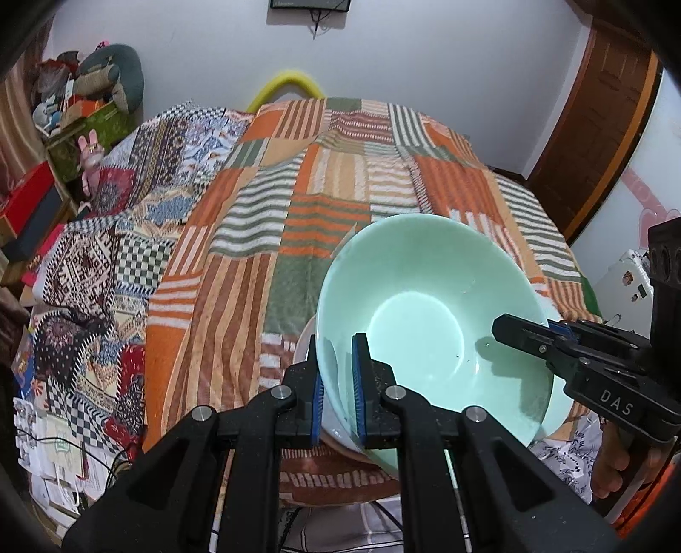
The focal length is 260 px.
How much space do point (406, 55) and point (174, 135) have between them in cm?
131.4

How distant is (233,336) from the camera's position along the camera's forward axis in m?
0.242

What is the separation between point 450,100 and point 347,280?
1.842 m

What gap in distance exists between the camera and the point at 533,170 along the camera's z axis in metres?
1.773

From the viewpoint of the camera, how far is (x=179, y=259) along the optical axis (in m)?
0.356

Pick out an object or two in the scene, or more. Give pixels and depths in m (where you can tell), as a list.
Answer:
- brown door [596, 128]
- mint-green bowl [430, 314]: 0.161 m
- striped patchwork bedspread [298, 203]: 0.357 m

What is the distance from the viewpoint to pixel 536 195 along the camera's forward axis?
179.7 cm

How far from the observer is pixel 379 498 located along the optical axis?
0.155 metres

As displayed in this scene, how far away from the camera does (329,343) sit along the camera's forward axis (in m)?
0.104

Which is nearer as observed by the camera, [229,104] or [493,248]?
[493,248]

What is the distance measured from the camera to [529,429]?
9.6cm

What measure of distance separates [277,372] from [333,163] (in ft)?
1.157

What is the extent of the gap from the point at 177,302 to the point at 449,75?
181.8 cm

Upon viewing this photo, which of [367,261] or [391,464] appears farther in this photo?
[367,261]

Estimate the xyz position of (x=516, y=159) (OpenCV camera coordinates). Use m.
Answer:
(1.575, -1.044, 1.800)

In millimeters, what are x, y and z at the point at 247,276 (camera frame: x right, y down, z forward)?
(-110, 1, 291)

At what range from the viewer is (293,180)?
38.6 centimetres

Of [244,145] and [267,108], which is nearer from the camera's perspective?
[244,145]
